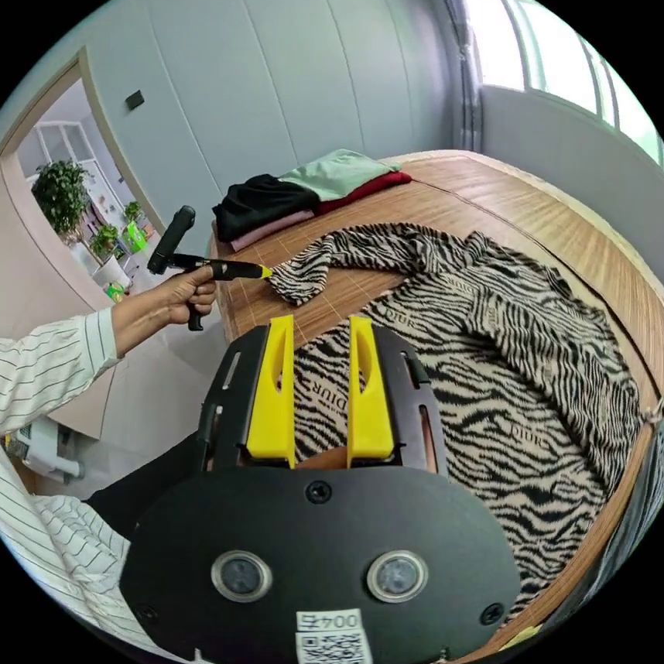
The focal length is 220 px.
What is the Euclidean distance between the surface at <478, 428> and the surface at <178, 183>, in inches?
63.4
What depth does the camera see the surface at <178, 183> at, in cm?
87.9
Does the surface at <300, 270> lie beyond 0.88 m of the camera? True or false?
false
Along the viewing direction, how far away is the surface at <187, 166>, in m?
0.841
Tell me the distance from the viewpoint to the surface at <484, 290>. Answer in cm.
33.7
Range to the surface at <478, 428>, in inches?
9.5
